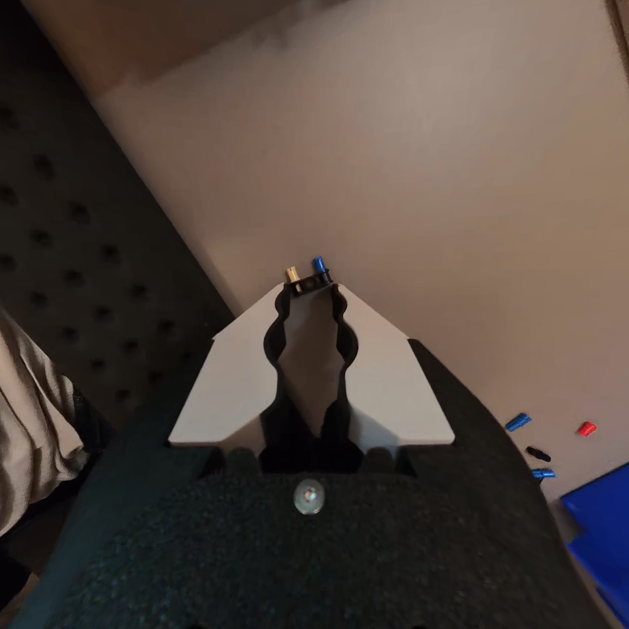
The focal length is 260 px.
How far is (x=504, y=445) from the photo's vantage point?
0.202 ft

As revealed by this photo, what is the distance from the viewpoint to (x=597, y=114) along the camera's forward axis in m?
0.131

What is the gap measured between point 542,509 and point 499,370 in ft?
0.465

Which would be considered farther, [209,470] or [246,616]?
[209,470]

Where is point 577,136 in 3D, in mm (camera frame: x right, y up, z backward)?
(133, 90, -133)

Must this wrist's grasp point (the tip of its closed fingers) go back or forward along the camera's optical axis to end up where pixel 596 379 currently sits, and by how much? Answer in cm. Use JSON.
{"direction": "forward", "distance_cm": 2.1}

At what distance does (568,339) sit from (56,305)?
29.2cm

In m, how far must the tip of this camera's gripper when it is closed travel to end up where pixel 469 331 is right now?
0.101

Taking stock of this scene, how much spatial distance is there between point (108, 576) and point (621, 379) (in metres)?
0.269

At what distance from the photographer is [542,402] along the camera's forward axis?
17.8 centimetres

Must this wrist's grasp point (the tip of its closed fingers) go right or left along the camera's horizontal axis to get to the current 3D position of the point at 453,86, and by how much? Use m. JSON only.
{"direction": "right", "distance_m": 0.068}

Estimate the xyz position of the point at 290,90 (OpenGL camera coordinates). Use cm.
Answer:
(-1.2, 10.8, -12.7)

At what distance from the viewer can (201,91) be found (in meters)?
0.126

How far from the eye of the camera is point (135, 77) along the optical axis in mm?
124

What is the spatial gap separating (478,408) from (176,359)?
0.140m

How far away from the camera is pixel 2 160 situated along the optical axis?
0.378ft

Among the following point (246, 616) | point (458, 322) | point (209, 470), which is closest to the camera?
point (246, 616)

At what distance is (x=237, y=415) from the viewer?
0.069 metres

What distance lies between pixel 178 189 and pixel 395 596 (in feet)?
0.552

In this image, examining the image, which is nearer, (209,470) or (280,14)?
(209,470)

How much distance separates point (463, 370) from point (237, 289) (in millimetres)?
151

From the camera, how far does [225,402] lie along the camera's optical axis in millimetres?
72

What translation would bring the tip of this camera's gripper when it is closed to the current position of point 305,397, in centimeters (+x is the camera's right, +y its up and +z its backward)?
(-0.5, -7.0, -2.3)

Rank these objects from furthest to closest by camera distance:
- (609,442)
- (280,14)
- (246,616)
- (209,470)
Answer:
(609,442) → (280,14) → (209,470) → (246,616)

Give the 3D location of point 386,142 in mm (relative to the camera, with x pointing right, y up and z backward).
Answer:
(37, 87, -133)

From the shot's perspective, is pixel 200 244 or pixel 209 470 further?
pixel 200 244

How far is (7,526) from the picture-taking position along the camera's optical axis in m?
0.216
